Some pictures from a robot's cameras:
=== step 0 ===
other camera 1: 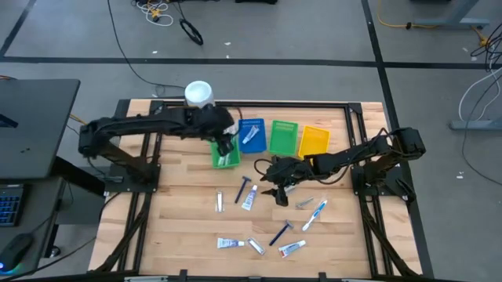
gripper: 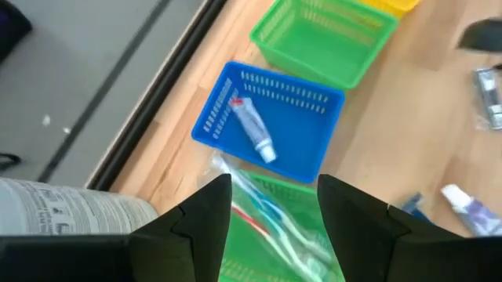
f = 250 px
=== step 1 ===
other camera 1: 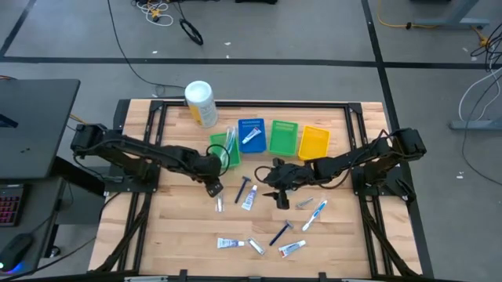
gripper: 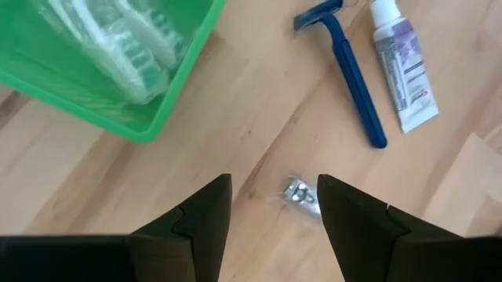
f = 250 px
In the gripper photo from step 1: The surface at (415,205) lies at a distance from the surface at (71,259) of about 236 millimetres.
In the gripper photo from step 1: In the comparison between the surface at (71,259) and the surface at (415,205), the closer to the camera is the surface at (71,259).
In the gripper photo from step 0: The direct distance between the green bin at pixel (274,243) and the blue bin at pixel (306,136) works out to 141 millimetres.
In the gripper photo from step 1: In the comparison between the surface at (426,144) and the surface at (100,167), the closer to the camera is the surface at (100,167).
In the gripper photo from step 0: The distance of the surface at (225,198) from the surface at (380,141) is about 286 millimetres.
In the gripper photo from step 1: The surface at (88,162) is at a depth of 156 millimetres.
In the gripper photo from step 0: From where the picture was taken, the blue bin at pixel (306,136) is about 333 millimetres away.
